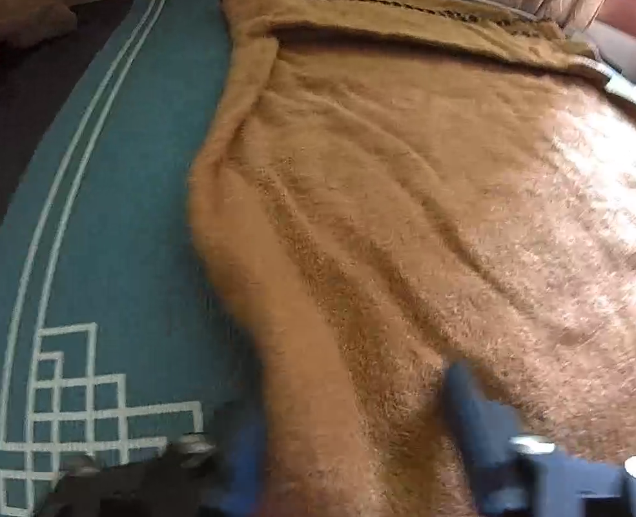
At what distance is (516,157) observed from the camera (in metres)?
0.220

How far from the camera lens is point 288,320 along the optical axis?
0.433 feet

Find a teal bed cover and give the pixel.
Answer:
(119,199)

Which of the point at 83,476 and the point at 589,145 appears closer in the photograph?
the point at 83,476

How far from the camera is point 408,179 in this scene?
7.54 inches

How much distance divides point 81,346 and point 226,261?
2.67 inches

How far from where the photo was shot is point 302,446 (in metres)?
0.102

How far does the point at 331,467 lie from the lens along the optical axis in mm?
99

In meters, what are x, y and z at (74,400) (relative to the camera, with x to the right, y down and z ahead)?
(-0.089, 0.050, 0.118)

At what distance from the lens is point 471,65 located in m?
0.315

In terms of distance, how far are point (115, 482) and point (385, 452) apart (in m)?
0.081

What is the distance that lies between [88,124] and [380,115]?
19.0cm

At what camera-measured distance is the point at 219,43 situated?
30.3 centimetres

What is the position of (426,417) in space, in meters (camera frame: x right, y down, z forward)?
(0.034, 0.052, 0.119)

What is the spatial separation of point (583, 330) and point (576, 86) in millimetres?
329

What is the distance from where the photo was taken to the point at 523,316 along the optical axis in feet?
0.472

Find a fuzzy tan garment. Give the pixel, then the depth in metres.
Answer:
(456, 212), 0.180 metres

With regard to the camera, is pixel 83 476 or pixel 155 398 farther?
pixel 155 398

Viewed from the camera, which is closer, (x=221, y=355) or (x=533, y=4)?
(x=221, y=355)
